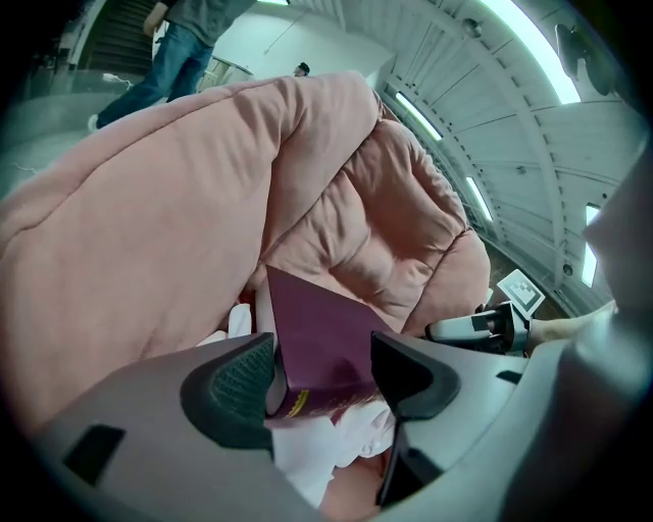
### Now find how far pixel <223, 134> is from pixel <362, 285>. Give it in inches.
12.9

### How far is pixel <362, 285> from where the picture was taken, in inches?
12.8

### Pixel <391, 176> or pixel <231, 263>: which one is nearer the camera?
pixel <231, 263>

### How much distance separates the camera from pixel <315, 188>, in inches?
8.8

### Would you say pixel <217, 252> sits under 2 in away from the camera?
no

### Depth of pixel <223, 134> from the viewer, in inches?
3.6

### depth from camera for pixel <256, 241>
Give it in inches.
6.2

